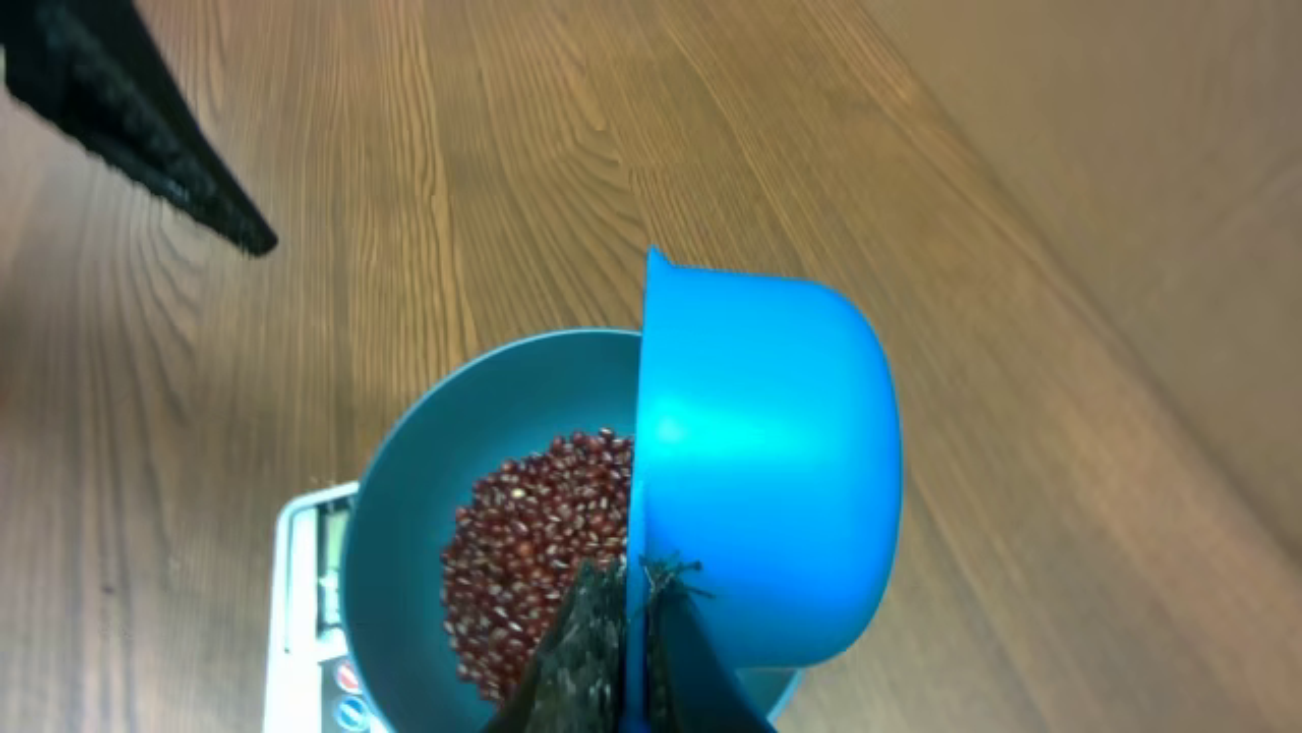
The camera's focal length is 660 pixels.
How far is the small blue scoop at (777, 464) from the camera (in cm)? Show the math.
Real size: about 4.0 cm
Edges: (638, 455), (900, 472)
Size in the image = sqrt((900 - 638)^2 + (472 - 455)^2) = 263 px
Depth = focal length * real size / size in the image = 660 * 4.0 / 263 = 10.0 cm
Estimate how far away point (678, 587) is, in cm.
8.6
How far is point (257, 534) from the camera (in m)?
0.332
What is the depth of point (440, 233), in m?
0.441
